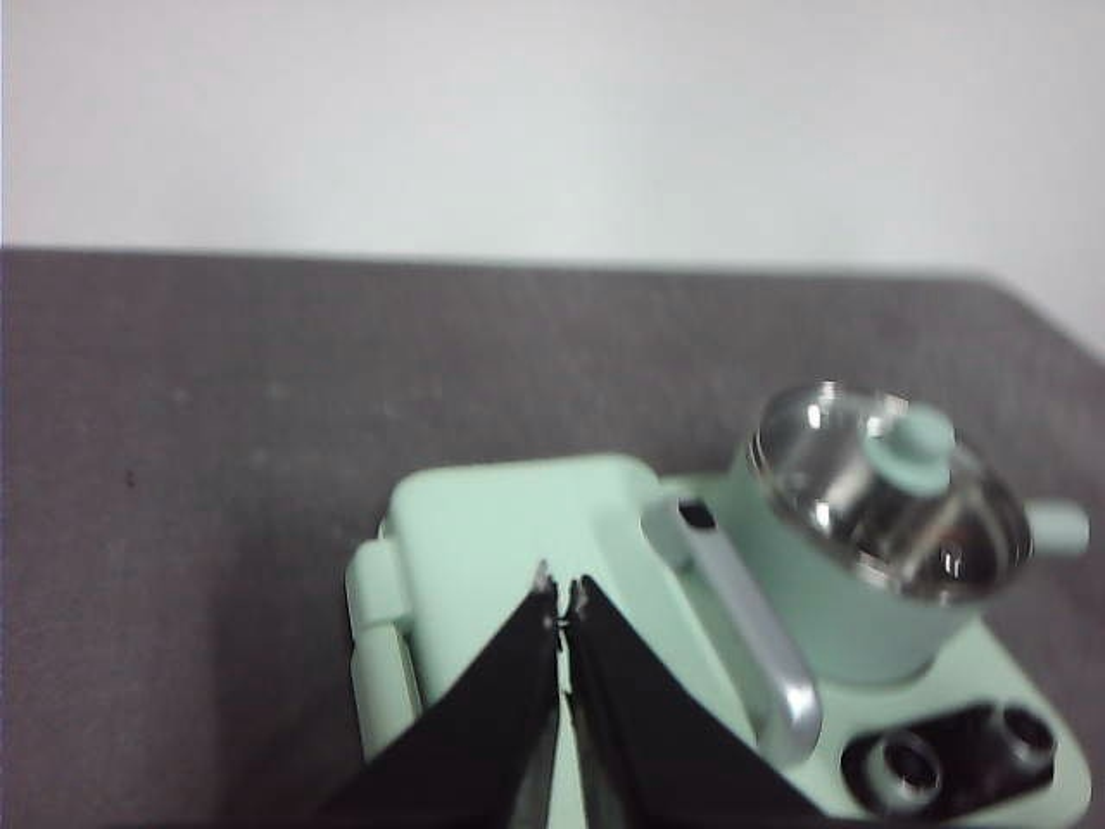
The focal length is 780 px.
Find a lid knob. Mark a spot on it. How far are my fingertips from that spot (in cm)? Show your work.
Where the fingertips would meet: at (571, 604), depth ≈ 12.3 cm
Lid knob: at (910, 456), depth ≈ 41.3 cm
Ahead = object depth − fingertip depth = 41.3 − 12.3 = 29.0 cm
Right of the fingertips ≈ 18.0 cm
Down from the fingertips ≈ -0.8 cm
Straight-line distance = √(ahead² + right² + down²) = √(29.0² + 18.0² + (-0.8)²) = 34.1 cm
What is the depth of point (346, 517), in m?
0.507
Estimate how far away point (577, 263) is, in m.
0.838
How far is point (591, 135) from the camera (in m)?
0.749
